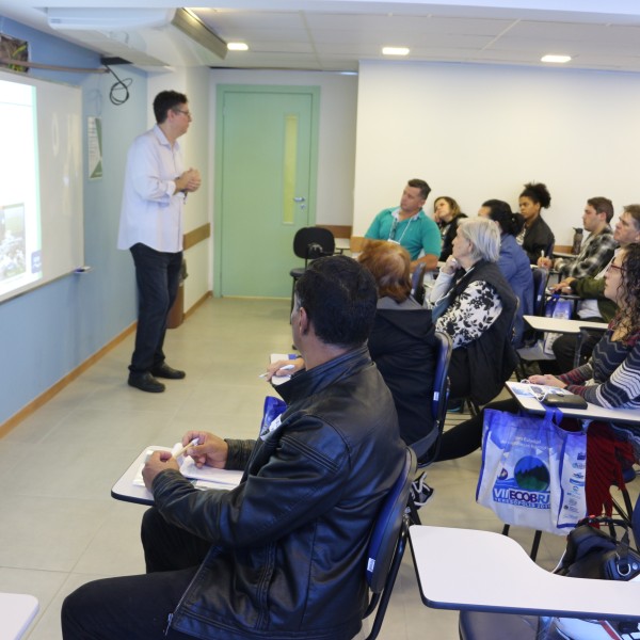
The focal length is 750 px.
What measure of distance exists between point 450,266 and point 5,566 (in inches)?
101

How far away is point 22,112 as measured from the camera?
12.7 ft

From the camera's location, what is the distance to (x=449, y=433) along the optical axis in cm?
325

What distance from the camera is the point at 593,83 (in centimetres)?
661

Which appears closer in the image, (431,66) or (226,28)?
(226,28)

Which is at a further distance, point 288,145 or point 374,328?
point 288,145

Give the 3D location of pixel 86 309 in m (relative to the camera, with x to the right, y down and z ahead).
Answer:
(-1.58, -0.07, 5.05)

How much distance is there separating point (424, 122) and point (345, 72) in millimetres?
1183

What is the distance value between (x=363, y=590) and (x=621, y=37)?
4.49 meters

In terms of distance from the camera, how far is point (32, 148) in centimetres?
402

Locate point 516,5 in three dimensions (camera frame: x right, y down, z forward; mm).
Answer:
(894, -1427, 3389)

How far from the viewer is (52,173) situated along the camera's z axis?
4.30m

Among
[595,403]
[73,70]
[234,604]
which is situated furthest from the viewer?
[73,70]

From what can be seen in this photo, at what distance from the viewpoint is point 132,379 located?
477cm

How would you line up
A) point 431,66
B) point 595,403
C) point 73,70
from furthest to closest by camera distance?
point 431,66 > point 73,70 > point 595,403

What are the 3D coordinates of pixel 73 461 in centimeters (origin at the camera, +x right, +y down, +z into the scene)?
(-120, 69, 364)

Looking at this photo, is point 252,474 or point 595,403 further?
point 595,403

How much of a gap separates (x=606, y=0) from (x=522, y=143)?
3.28 meters

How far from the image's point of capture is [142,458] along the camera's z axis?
191cm

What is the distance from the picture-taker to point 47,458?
3656 mm

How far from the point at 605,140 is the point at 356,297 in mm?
5833

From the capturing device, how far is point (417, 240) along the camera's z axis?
532 cm

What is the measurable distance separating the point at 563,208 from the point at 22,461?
202 inches
